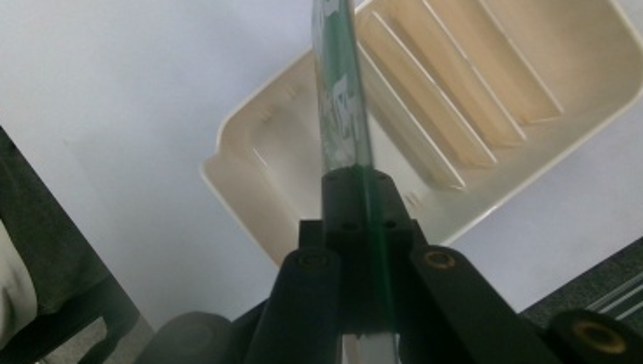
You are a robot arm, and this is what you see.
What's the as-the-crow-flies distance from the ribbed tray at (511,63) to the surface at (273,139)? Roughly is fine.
7 in

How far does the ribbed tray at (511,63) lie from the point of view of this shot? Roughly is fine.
10 in

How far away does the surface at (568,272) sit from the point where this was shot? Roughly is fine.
12 in

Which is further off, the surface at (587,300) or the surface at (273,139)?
the surface at (587,300)

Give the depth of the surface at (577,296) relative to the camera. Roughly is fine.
42 in

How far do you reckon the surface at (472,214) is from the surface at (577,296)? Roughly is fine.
43 in

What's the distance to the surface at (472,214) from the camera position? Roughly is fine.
9 in

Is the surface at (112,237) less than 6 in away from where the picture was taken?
no

